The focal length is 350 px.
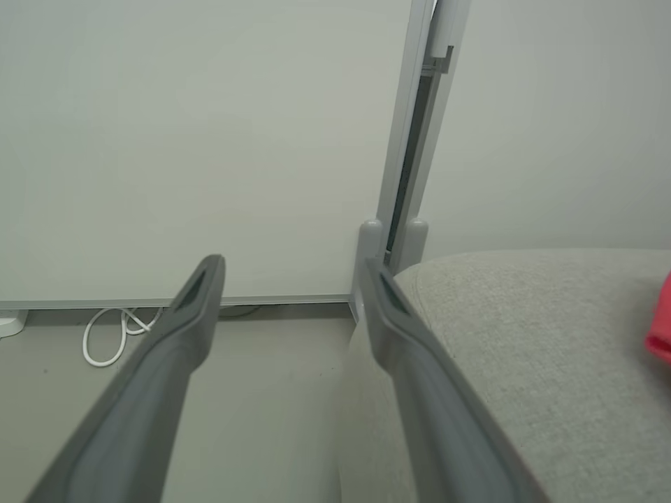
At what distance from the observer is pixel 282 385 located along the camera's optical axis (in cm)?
57.0

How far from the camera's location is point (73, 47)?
380 mm

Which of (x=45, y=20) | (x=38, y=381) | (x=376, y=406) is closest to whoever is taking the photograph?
(x=376, y=406)

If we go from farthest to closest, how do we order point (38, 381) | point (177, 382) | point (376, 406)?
point (38, 381), point (376, 406), point (177, 382)

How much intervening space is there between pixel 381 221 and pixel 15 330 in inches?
28.53

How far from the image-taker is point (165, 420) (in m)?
0.064

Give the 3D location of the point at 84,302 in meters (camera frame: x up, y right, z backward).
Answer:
(-0.095, -0.462, -0.575)

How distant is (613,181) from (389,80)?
0.450m

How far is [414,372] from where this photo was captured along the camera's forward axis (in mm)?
73

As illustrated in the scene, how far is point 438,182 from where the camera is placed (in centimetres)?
57.7

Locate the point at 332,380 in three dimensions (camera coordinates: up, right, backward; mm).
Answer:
(-222, -7, -592)

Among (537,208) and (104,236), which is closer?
(104,236)

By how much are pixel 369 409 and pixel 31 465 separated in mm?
492

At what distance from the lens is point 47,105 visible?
405 millimetres

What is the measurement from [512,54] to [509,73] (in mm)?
25

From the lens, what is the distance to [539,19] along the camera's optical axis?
1.542ft

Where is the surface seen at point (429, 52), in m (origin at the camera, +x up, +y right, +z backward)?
(0.272, 0.127, -0.475)

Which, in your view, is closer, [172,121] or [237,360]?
[172,121]

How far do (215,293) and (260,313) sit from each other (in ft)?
2.120

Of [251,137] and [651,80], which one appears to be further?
[651,80]

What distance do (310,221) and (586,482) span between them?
0.470 metres

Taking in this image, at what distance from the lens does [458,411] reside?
6.4 centimetres

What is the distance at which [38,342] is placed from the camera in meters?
0.573
